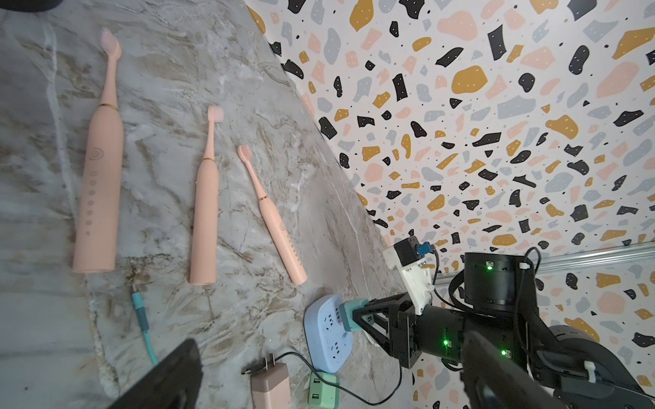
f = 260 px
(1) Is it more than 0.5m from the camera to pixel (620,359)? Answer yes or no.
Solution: Yes
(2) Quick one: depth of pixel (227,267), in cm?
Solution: Approximately 31.3cm
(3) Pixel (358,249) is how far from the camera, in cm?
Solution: Approximately 64.6cm
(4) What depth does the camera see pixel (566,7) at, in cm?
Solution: Approximately 44.2cm
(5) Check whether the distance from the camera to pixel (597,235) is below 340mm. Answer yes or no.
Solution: No
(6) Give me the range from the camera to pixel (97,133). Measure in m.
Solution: Approximately 0.216m
